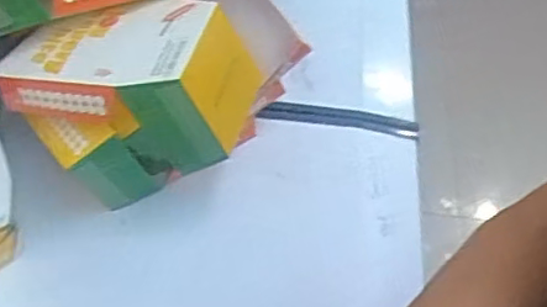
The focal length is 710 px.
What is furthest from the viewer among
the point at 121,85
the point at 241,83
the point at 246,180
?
the point at 246,180

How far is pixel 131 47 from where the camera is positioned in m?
0.542

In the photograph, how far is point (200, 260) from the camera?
0.635 meters

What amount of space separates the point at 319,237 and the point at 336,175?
67 mm

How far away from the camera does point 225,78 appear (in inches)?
22.72

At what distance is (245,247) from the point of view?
64.2cm

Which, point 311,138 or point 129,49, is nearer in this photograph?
point 129,49

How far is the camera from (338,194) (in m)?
0.675

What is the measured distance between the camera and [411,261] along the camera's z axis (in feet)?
2.100

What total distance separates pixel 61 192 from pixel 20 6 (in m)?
0.168

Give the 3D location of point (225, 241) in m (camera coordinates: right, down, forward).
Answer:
(-0.042, 0.076, 0.643)

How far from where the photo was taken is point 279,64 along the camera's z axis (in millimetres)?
618

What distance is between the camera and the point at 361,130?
718 mm

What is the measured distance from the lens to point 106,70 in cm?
52.5

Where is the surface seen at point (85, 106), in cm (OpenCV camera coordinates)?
(-13.9, -3.6, 53.4)

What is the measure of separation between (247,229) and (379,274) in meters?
0.123

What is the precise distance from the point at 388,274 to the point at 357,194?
0.268ft

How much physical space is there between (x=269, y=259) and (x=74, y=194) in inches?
7.00

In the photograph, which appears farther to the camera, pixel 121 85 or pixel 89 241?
pixel 89 241

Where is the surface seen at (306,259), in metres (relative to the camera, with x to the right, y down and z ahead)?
(0.030, 0.093, 0.642)

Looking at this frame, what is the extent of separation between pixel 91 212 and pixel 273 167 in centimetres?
17.0

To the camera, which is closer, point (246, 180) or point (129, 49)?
point (129, 49)

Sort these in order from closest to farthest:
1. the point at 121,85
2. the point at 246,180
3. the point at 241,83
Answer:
the point at 121,85 → the point at 241,83 → the point at 246,180
